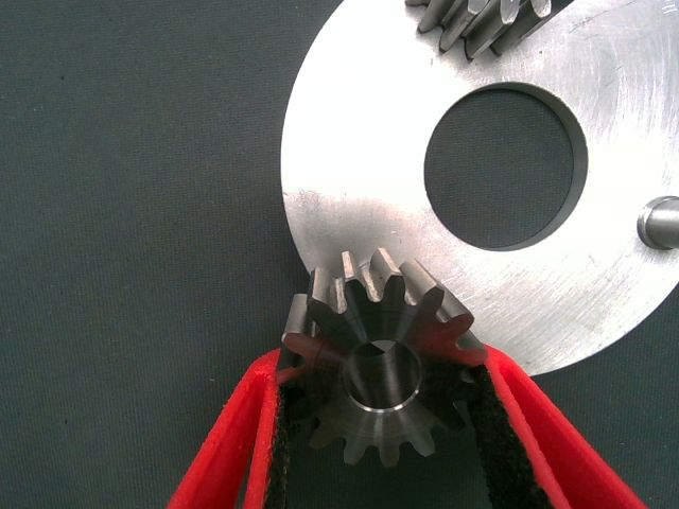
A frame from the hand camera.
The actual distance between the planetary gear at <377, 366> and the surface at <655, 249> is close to 10.4 cm.
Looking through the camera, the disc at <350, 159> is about 12.4 cm away.
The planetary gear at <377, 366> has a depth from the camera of 8.9 cm.
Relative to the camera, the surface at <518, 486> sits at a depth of 6.7 cm.
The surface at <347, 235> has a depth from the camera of 12.7 cm.
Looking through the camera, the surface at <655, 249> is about 12.9 cm away.
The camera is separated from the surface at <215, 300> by 13.4 cm.
